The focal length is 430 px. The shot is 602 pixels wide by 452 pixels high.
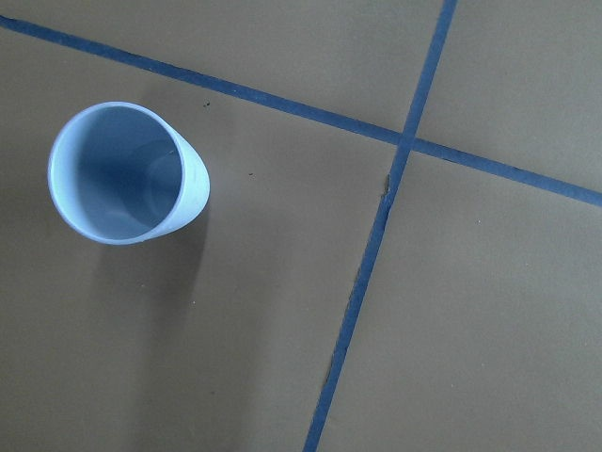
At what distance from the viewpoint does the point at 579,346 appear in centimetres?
33.8

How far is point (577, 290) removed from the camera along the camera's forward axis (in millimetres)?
338

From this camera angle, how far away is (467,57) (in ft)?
1.109

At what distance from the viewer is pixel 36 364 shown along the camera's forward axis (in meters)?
0.349

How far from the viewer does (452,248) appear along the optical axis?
0.340 meters

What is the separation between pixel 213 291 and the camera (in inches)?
13.61

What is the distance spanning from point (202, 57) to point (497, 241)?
0.272 metres

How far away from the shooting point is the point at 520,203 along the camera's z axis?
1.110 ft

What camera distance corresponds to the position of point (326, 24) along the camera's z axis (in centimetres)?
34.1

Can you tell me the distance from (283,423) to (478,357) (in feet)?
0.531

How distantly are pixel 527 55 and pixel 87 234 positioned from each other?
33.8cm

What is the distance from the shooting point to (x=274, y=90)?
343 millimetres

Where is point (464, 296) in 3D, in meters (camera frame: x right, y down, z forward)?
(0.127, 0.056, 0.340)

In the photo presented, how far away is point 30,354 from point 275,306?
201 millimetres

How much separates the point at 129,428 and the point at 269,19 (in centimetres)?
34.4

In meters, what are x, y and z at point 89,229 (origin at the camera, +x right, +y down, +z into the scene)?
(-0.121, 0.003, 0.247)

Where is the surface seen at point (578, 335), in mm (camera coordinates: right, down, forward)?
(216, 87, 338)

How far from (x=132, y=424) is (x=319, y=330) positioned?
0.168 m
